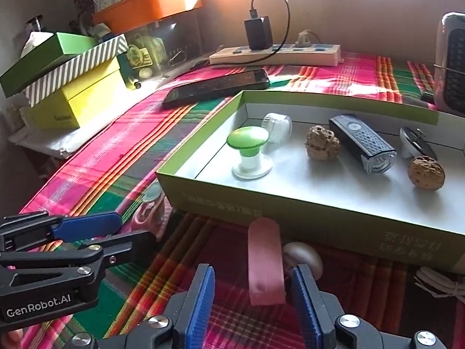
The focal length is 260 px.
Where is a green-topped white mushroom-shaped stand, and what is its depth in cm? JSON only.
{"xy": [248, 139], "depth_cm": 19.4}
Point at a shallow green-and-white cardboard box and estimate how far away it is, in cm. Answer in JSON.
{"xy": [307, 213], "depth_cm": 13.9}
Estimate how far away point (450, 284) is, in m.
0.113
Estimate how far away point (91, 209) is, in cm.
22.9
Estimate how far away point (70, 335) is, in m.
0.137
